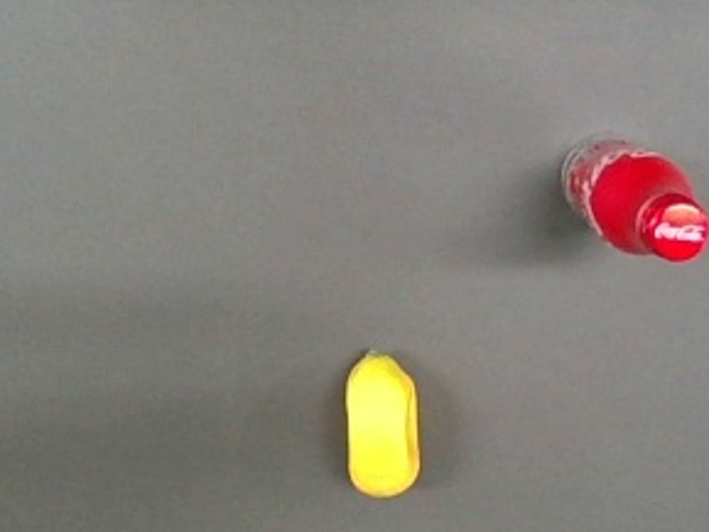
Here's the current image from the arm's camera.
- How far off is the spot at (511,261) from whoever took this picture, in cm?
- 59.6 centimeters
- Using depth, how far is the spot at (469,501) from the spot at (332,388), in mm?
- 117 millimeters
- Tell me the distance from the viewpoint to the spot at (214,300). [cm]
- 61.4 centimeters
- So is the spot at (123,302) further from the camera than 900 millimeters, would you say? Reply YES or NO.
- NO
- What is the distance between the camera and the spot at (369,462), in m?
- 0.577 meters
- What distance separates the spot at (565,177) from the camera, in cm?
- 56.8 centimeters
